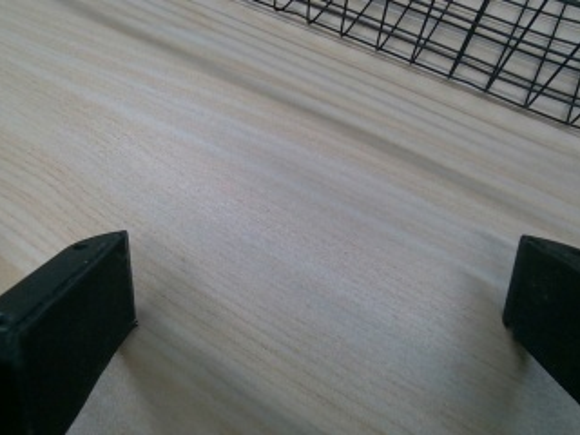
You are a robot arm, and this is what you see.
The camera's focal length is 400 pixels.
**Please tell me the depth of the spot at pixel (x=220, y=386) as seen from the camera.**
9.0 centimeters

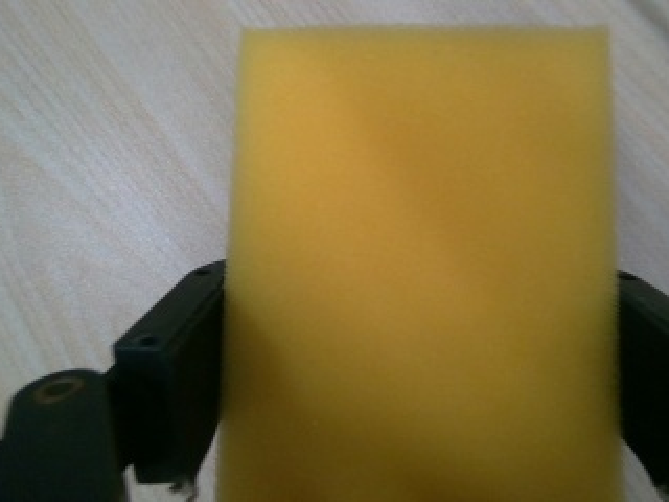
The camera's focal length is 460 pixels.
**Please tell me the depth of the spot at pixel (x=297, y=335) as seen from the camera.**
7.9 centimeters

